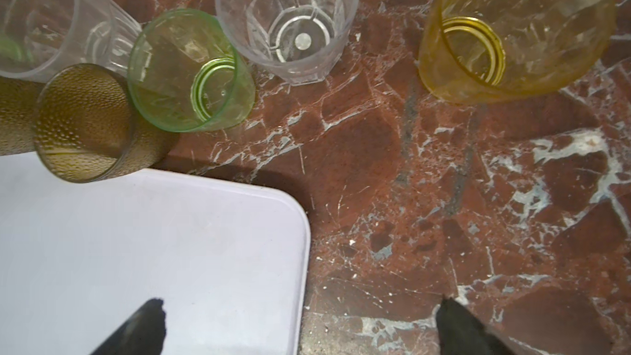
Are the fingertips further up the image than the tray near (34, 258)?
No.

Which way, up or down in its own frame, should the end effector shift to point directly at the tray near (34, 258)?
It's down in the gripper's frame.

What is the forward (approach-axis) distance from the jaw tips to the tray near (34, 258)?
Something like 5.7 inches.

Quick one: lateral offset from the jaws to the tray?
About 9.6 inches to the left.

